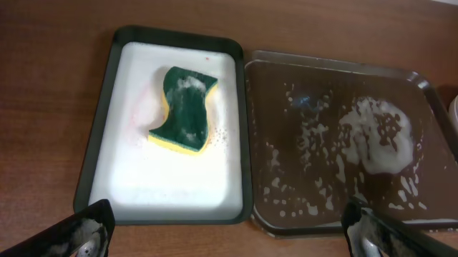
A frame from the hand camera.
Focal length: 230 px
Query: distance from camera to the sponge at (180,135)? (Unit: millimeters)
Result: 280 millimeters
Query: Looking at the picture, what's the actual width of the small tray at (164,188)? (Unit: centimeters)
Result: 19.6 centimeters
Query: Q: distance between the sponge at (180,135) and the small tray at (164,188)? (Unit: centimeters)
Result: 6.5 centimeters
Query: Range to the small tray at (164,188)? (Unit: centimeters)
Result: 27.7 centimeters
